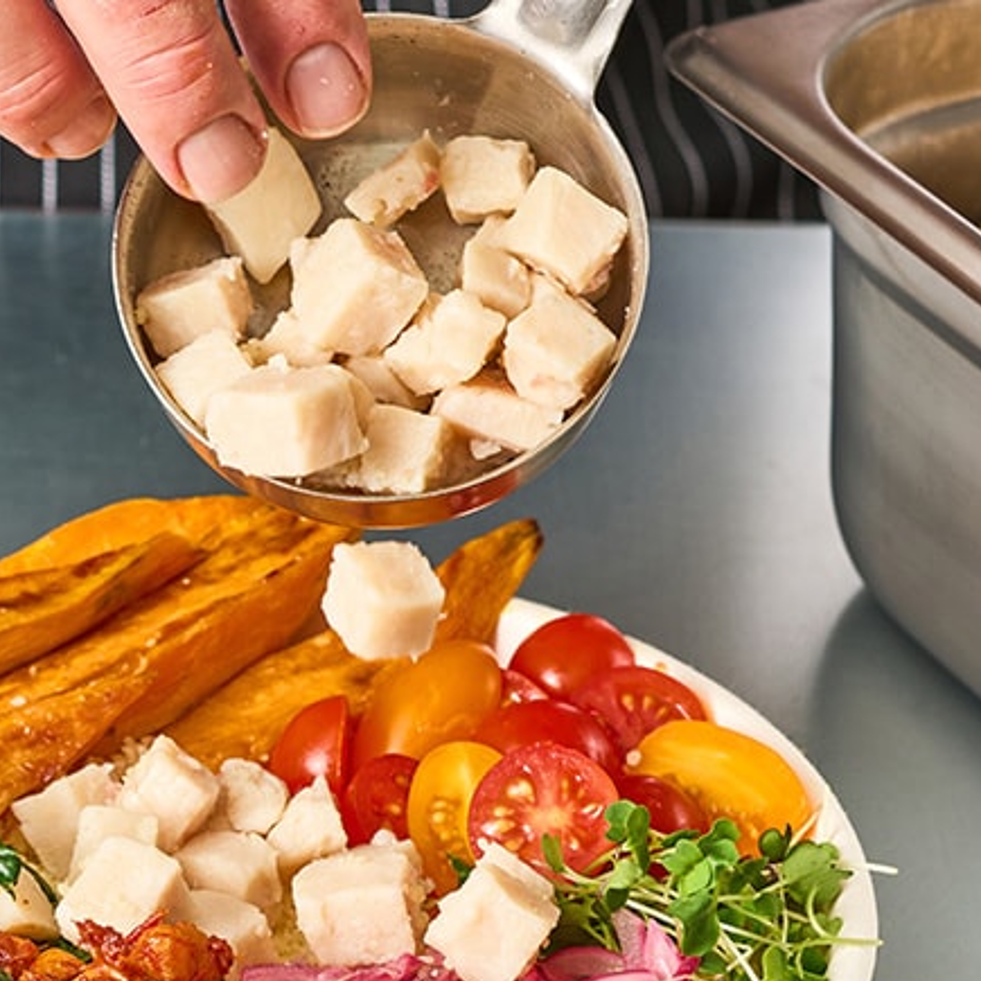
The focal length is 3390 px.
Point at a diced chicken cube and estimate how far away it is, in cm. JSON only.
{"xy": [285, 420], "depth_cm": 49.0}
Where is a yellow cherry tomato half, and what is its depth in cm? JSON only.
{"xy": [727, 776], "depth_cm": 54.5}
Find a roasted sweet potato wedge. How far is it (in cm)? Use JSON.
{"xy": [156, 639], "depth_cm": 56.2}
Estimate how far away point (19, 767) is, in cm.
54.3
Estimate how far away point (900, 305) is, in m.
0.587
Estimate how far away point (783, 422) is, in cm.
73.5
